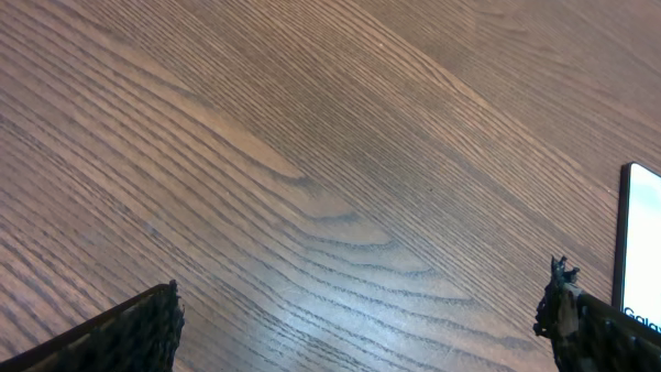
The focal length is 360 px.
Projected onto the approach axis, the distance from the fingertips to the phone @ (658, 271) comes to 147 mm.
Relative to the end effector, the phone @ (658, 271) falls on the right.
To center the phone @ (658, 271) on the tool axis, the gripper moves 239 mm right and 114 mm down.
